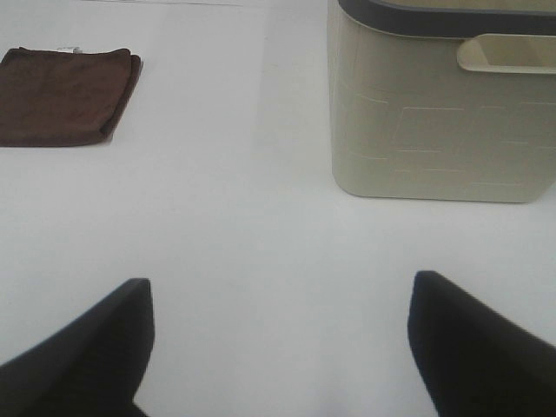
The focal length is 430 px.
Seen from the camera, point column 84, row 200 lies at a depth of 43.4 centimeters.
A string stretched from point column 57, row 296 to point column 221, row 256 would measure 14.0 centimeters.
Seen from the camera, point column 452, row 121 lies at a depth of 34.0 centimeters.
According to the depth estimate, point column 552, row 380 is 6.9 centimeters from the camera.
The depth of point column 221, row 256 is 39.6 centimeters.
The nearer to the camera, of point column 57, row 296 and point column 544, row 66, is point column 544, row 66.
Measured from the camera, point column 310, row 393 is 32.5 centimeters away.
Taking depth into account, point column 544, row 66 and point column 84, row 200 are 41.0 centimeters apart.
